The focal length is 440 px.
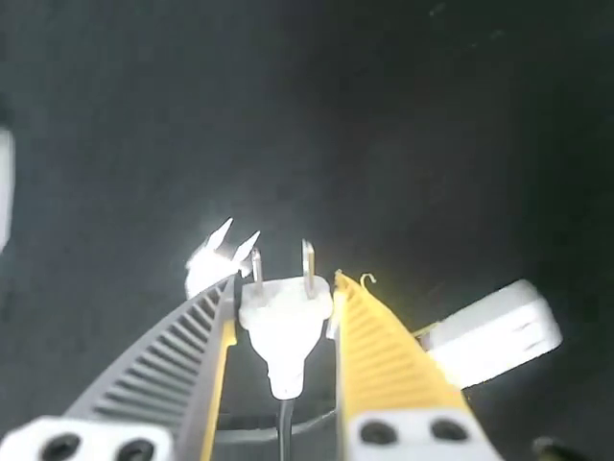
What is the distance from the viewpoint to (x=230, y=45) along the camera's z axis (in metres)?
0.161

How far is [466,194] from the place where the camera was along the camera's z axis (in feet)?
0.608

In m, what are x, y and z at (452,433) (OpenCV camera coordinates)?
(0.027, 0.036, 0.075)

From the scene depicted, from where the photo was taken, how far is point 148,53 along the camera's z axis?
16.1cm

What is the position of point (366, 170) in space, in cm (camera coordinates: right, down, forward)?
(2.9, -2.2, 18.0)

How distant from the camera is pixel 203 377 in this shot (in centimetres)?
8.8

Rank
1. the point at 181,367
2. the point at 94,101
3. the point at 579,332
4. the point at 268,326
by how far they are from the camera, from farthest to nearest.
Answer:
the point at 579,332, the point at 94,101, the point at 268,326, the point at 181,367

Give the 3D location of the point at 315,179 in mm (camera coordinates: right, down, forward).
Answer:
(8, -19, 182)

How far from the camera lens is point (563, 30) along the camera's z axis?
16.1 centimetres

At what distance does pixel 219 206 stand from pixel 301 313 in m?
0.075

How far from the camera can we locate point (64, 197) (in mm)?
181

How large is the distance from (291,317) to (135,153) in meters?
0.096

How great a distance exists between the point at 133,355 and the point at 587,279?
0.201m

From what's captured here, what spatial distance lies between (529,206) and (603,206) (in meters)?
0.032

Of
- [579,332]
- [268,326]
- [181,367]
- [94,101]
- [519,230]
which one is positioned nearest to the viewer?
[181,367]

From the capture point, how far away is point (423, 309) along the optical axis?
207 mm

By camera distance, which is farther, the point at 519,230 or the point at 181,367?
the point at 519,230

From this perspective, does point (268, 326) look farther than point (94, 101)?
No

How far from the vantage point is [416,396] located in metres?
0.082

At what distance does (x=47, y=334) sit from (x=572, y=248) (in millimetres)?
245

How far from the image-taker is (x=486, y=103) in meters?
0.171

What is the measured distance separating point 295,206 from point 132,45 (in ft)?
0.284

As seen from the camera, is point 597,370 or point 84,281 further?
point 597,370
